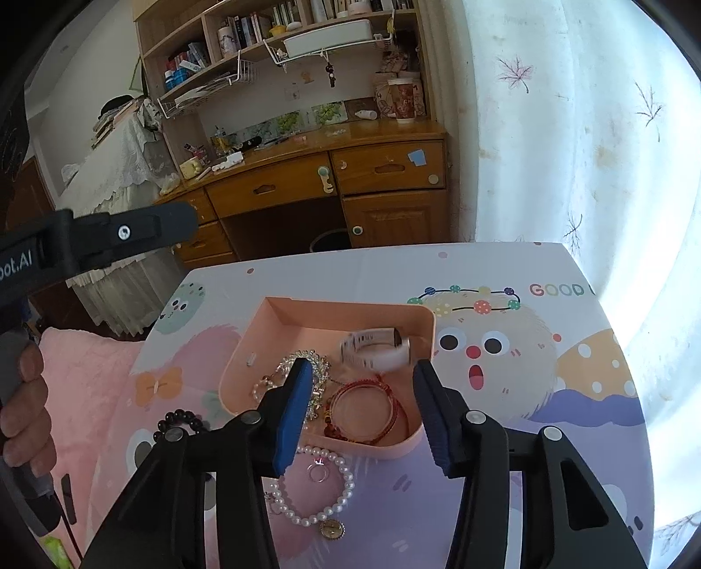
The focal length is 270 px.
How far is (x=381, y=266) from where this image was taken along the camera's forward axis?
0.349 metres

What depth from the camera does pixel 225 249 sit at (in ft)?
3.259

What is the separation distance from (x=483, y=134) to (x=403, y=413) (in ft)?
1.403

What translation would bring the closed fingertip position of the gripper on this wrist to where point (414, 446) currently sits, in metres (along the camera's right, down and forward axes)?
(0.038, 0.075, 0.054)

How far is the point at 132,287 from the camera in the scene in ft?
3.525

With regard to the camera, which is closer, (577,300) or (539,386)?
(539,386)

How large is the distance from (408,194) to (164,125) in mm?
1164

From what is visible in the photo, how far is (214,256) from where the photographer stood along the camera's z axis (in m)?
1.024

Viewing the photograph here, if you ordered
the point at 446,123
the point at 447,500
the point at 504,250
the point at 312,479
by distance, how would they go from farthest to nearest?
the point at 446,123
the point at 504,250
the point at 312,479
the point at 447,500

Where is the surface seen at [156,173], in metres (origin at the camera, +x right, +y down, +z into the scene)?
(-0.977, -0.604, 0.879)

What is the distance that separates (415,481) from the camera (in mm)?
169

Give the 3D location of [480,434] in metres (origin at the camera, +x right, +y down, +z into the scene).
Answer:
(0.034, 0.039, 0.066)

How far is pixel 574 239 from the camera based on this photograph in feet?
0.946

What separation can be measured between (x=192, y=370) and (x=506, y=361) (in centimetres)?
35.3

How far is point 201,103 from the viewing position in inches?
31.36

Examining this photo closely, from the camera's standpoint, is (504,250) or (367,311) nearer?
(367,311)

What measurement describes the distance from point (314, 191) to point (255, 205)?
226mm

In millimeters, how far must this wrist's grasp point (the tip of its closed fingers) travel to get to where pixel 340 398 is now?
112

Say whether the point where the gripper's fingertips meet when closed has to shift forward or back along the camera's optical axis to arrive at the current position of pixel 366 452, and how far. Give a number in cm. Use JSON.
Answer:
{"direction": "forward", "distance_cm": 4.3}

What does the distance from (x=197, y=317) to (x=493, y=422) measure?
40.1 cm

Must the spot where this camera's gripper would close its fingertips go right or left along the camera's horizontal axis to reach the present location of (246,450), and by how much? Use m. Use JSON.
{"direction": "left", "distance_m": 0.033}

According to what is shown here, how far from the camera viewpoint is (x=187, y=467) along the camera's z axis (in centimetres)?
5.4

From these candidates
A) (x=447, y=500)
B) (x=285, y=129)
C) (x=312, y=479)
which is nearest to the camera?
(x=447, y=500)

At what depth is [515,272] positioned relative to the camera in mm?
300

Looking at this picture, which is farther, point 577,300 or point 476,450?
point 577,300

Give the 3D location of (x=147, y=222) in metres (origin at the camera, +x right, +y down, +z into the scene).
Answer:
(-0.083, -0.031, 0.076)

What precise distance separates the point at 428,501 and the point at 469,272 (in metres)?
0.256
